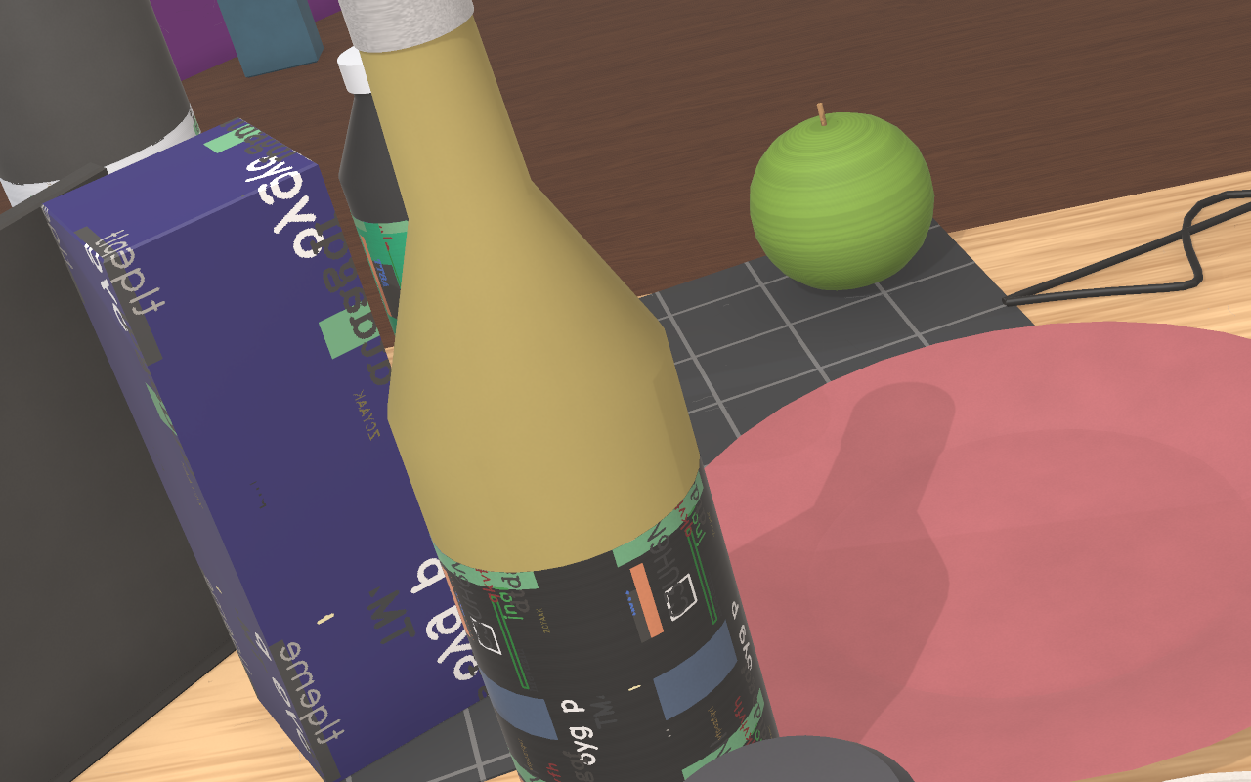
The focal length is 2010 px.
How far away does pixel <485, 694> sit from the point where this was shot?

~720 millimetres.

Which lies at the greater depth: pixel <348, 223> or the box at <274, 434>?

Pixel <348, 223>.

From the camera, how far is the plate at <1006, 551>?

~710 millimetres.

is pixel <226, 332> closer than 400 millimetres to the camera
Yes or no?

No.

Is pixel <625, 718> located more distant from the camera compared to pixel <265, 429>? Yes or no?

No.

the depth at pixel <290, 706>?

~687 millimetres.

Tell me how far into the scene pixel <766, 549> sits, measured from the camera.

~739 millimetres.

Give the 3D distance separating the plate at <1006, 551> and pixel <348, 223>.

~2646 millimetres.

